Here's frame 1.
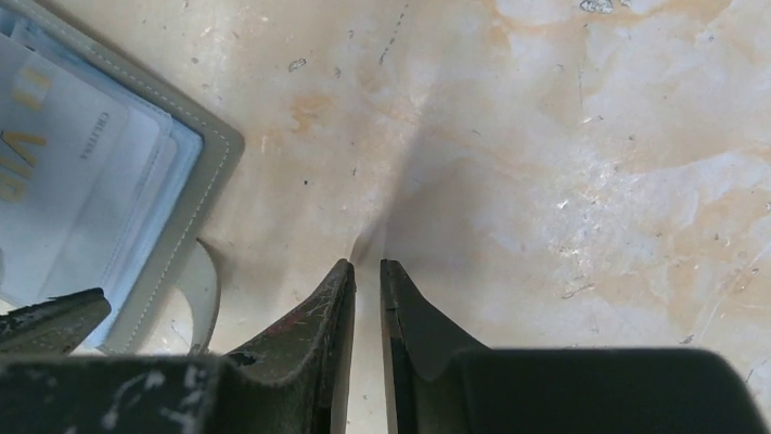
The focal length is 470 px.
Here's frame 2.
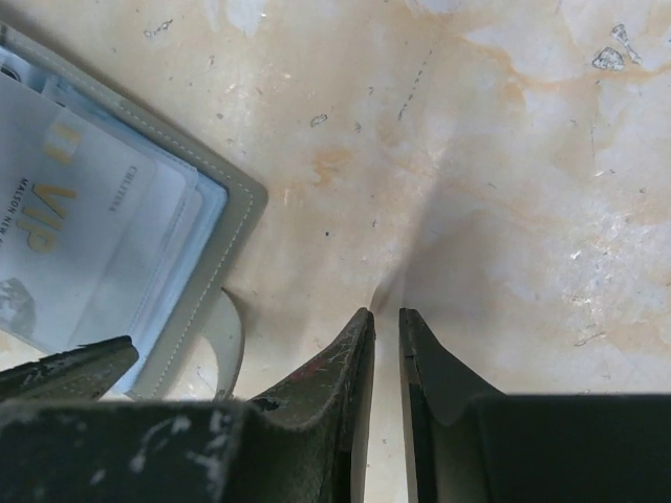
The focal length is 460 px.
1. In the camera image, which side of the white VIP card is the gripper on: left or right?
right
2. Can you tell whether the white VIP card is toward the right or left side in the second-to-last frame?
left
